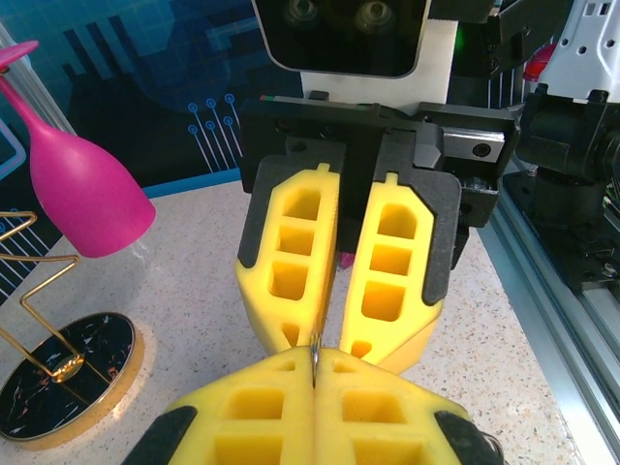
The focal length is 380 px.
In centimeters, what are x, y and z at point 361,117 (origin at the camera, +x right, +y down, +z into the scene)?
(1.7, -3.8, 12.4)

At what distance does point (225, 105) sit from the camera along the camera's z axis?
2.251ft

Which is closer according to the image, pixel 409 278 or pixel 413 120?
pixel 409 278

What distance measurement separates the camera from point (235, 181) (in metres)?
0.700

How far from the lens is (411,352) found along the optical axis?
0.333 ft

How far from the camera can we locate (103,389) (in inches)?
14.84

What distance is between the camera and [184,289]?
1.637ft

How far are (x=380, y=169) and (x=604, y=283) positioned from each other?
348 millimetres

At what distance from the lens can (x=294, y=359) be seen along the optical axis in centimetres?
8.3

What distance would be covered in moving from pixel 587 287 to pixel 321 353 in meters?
0.368

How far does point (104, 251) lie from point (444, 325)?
1.068ft

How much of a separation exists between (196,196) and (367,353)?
0.649 metres

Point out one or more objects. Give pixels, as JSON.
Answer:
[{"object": "keyring", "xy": [316, 350]}]

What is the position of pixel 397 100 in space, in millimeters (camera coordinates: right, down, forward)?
(32, -48, 137)

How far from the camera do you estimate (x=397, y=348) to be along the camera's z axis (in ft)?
0.315

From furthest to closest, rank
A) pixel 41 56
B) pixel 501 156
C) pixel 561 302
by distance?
pixel 41 56 → pixel 561 302 → pixel 501 156

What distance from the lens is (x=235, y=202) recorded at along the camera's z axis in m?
0.640

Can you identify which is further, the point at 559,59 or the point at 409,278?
the point at 559,59
